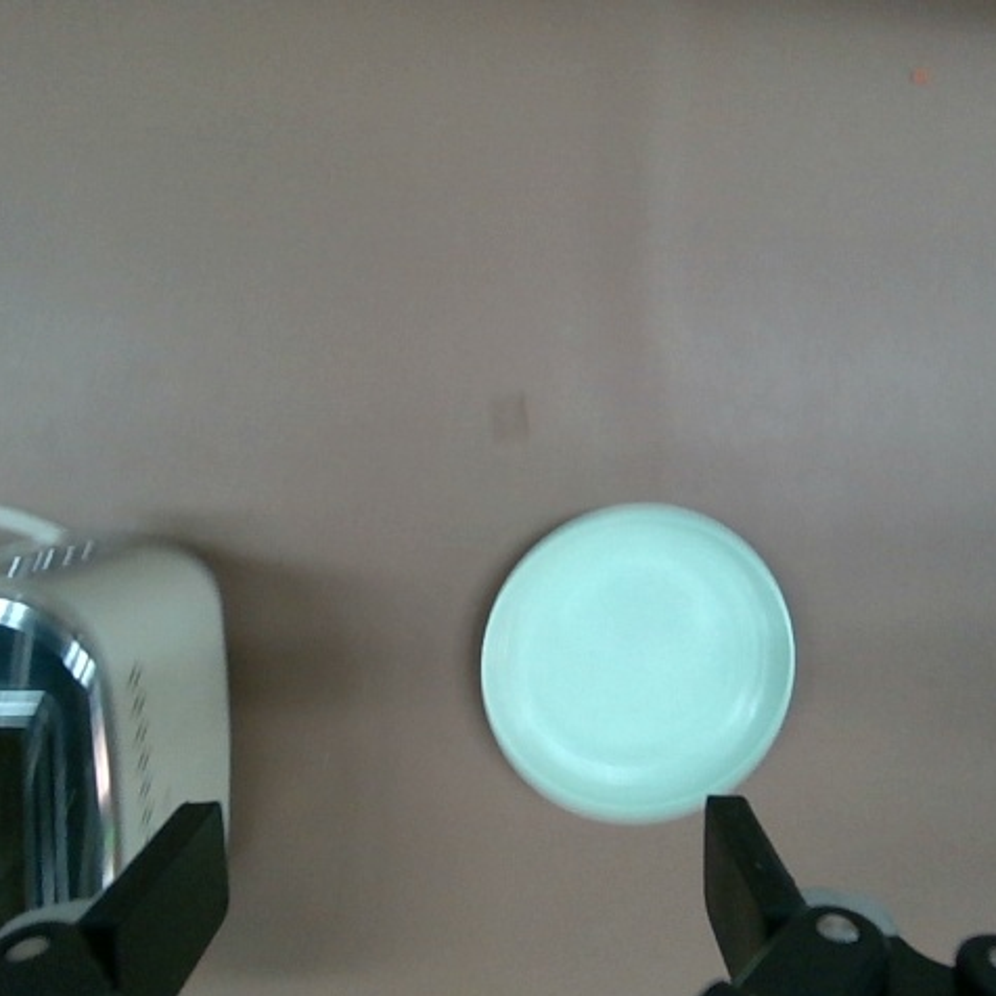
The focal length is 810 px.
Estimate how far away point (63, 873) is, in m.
0.34
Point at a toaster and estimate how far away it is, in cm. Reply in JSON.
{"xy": [38, 674], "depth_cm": 32.7}
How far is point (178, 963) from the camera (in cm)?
12.9
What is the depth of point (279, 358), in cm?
50.3
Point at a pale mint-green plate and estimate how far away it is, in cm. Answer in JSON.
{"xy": [637, 647], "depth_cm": 52.5}
